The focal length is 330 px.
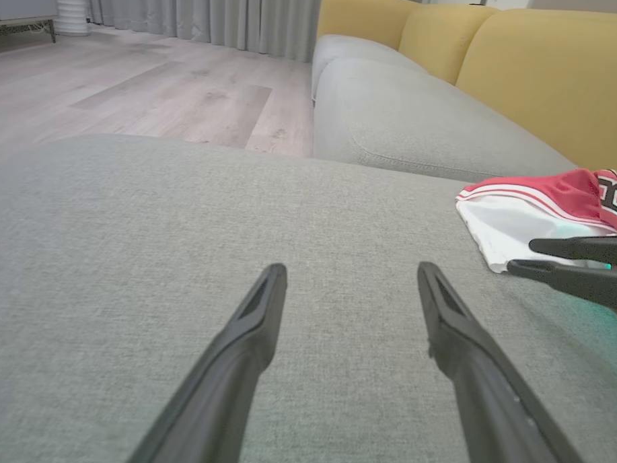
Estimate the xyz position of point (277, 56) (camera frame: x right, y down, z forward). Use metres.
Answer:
(-0.293, -1.713, 3.332)

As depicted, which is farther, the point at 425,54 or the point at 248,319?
the point at 425,54

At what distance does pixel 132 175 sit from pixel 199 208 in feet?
0.274

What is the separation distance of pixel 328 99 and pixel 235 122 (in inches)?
27.30

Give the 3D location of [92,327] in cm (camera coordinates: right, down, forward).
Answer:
(-10.2, 4.6, 16.5)

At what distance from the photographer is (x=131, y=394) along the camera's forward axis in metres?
0.140

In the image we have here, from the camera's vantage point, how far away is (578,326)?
188 mm

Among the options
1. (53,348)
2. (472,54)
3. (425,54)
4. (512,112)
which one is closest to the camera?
(53,348)

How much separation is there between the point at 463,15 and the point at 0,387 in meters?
1.874

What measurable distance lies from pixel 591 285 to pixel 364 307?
12.8 cm

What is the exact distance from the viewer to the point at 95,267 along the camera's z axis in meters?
0.198

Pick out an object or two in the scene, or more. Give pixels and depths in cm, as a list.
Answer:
- jersey (561, 190): 25.2 cm

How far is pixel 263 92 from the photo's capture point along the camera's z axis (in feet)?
6.757

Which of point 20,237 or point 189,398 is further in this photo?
point 20,237

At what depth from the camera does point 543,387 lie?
152mm

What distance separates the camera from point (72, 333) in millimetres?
162

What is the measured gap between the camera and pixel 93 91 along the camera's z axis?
5.306 feet

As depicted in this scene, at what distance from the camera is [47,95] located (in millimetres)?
1500
